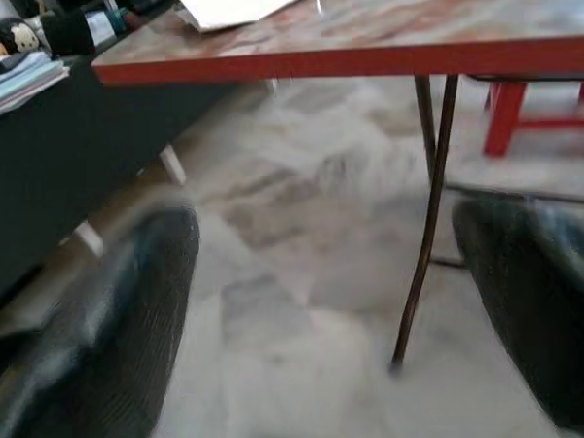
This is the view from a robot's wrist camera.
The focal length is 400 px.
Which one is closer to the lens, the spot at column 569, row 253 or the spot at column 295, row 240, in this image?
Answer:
Comparing the spot at column 569, row 253 with the spot at column 295, row 240, the nearer to the camera is the spot at column 569, row 253.
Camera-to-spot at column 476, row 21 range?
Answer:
The picture puts the spot at column 476, row 21 at a depth of 20.0 centimeters.
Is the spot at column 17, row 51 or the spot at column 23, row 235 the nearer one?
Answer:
Checking the spot at column 17, row 51 against the spot at column 23, row 235, the one with less depth is the spot at column 23, row 235.
